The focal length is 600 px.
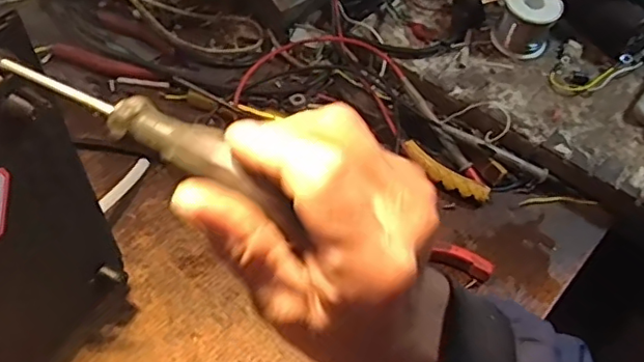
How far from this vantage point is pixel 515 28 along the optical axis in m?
0.534

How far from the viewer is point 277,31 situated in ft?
1.921

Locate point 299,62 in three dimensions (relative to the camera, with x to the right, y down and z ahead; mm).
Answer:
(-21, -111, 564)

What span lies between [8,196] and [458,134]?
1.064ft

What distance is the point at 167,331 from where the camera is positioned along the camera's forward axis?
407 mm

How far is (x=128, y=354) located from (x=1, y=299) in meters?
0.098

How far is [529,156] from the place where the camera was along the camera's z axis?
498 mm

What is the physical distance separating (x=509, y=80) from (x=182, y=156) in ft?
1.268

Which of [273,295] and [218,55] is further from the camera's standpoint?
[218,55]

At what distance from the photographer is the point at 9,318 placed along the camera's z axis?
33.1 centimetres

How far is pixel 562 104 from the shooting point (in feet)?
1.702

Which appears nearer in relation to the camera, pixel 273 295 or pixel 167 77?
pixel 273 295

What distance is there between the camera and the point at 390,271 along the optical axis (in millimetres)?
211

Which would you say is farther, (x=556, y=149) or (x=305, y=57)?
(x=305, y=57)

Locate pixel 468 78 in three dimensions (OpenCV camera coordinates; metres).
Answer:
(0.133, -0.093, 0.537)

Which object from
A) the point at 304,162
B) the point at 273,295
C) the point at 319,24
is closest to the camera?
the point at 304,162

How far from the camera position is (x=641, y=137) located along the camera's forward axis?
49.8 cm

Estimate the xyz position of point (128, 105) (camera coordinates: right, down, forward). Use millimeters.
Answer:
(-78, -31, 248)

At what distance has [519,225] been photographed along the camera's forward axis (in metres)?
0.475

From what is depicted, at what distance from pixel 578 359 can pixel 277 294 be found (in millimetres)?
203

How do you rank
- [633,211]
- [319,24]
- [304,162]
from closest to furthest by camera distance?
[304,162] < [633,211] < [319,24]

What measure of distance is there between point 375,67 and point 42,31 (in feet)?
1.048

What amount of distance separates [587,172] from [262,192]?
1.127 ft
